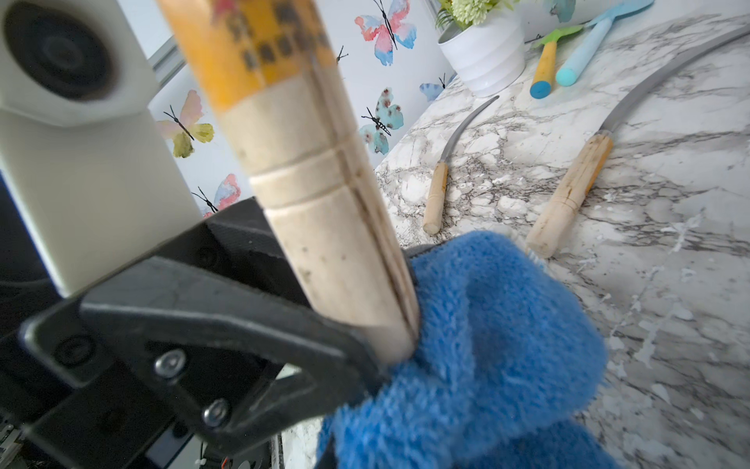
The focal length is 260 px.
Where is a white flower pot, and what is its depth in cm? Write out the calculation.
Pixel: (483, 51)
Edge pixels: (477, 25), (501, 90)
Apparent size = sqrt((501 - 477)^2 + (90 - 25)^2) = 69 px
True size: about 11.0 cm
Depth = focal length * true size / apparent size = 260 * 11.0 / 69 = 41.4 cm
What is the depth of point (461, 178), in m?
0.383
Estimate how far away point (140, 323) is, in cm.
6.6
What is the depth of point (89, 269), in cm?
8.6
